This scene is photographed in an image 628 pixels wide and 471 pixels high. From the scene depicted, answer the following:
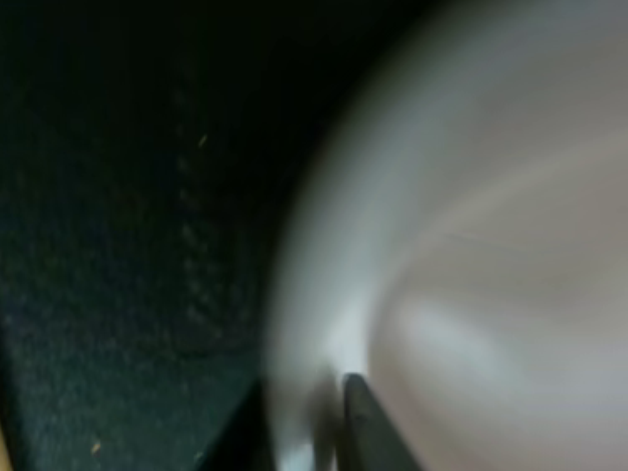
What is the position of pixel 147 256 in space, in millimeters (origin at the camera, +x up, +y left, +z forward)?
(-4, 34, 112)

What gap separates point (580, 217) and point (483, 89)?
35 mm

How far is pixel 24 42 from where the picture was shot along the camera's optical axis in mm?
96

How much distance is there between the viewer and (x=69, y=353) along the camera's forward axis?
0.11 meters

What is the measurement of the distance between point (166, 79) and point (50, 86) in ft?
0.07

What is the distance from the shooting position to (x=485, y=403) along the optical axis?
12.6 cm

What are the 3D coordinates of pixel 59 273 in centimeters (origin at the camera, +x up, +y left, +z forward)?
(-0.7, 5.0, 10.7)

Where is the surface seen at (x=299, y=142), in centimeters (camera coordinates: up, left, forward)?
(2.0, 0.3, 11.5)

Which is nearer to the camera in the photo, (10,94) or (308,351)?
(10,94)

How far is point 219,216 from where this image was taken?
0.11m

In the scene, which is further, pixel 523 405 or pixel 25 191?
pixel 523 405

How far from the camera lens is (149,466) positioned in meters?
0.12

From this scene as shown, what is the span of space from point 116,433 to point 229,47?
0.278 feet

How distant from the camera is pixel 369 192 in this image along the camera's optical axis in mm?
115

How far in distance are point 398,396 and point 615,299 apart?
53mm

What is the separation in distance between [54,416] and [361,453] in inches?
2.98

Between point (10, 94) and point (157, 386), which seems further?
point (157, 386)

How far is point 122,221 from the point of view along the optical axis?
0.11 metres

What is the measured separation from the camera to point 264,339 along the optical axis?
12.3cm

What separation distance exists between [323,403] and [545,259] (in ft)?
0.19

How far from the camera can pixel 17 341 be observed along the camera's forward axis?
0.11m
